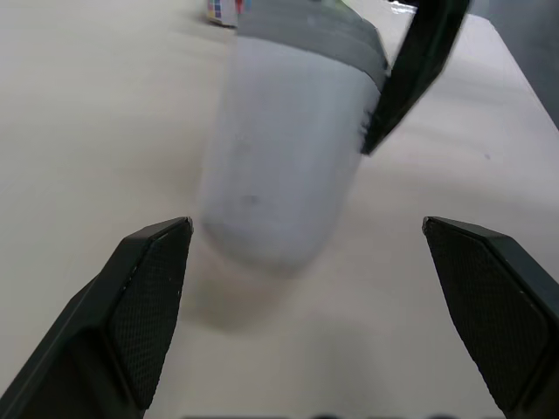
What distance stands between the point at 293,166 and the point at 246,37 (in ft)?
0.150

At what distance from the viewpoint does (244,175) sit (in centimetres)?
11.2

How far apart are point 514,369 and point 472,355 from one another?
14mm

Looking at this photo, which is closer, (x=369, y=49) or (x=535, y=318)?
(x=535, y=318)

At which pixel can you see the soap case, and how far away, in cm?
(287, 148), 11.1 cm

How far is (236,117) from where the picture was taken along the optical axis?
114mm

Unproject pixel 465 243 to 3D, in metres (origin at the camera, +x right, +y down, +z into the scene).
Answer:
(0.044, 0.008, 0.081)

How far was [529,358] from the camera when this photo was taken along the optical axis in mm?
61

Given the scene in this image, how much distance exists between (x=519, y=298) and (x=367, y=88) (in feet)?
0.270

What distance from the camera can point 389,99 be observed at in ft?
0.424

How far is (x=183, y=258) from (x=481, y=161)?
0.239 meters

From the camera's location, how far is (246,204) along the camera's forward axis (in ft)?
0.366

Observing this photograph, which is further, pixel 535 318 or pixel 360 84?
pixel 360 84

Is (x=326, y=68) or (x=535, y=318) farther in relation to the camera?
(x=326, y=68)

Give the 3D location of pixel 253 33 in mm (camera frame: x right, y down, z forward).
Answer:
(-9, -58, 111)

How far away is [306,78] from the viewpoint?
0.108 meters

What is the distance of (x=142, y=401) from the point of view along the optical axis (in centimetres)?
6.7

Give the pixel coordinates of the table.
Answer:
(87, 113)

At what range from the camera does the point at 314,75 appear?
10.9cm
